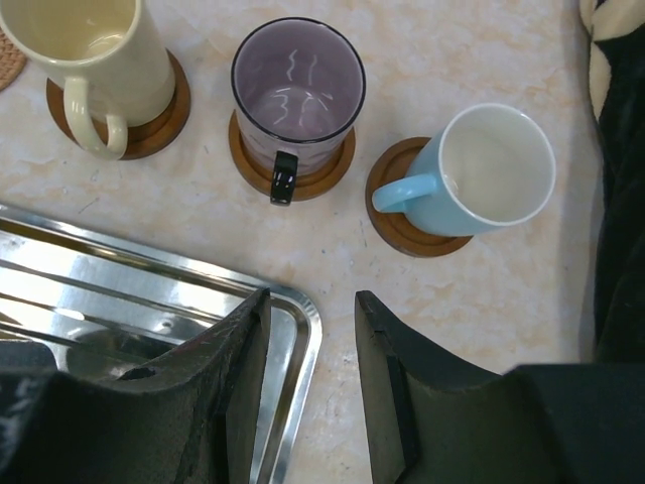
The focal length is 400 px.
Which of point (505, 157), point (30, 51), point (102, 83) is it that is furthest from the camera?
point (505, 157)

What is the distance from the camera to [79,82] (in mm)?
236

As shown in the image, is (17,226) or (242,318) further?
(17,226)

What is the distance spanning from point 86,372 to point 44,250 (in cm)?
9.9

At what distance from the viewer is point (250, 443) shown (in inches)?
4.31

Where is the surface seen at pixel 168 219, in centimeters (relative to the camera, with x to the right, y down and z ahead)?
(-12.6, -2.1, 32.3)

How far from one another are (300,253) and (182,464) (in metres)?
0.28

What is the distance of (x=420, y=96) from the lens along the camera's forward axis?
14.79 inches

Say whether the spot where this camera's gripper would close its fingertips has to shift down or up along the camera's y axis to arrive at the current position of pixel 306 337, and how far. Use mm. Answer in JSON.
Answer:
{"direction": "down", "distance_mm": 54}

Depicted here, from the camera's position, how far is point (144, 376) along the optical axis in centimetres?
7.3

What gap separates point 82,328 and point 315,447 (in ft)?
0.67

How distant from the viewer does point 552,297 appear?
0.37 m

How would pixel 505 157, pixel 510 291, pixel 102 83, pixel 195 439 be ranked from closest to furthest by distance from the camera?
pixel 195 439 < pixel 102 83 < pixel 505 157 < pixel 510 291

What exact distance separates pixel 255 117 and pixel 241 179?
0.05 metres

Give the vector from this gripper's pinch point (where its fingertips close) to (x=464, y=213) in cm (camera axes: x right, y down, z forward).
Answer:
(9.2, -4.0, 9.8)

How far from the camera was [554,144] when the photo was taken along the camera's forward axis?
15.46 inches

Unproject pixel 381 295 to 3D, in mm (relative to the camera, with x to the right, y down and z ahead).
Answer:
(51, 44, 342)

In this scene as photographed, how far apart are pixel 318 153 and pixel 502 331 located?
232 millimetres

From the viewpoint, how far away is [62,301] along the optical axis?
29.9 centimetres

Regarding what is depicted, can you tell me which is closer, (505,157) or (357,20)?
(505,157)

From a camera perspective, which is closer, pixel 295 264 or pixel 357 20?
pixel 295 264

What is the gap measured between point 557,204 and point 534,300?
0.326 ft

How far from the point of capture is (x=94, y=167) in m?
0.32

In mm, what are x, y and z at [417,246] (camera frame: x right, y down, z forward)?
(82, 1, 342)

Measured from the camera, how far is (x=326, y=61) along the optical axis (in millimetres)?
289

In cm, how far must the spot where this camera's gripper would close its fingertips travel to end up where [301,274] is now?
18.5

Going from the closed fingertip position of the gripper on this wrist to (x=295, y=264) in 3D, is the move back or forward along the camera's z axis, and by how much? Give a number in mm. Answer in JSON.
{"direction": "forward", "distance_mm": 185}
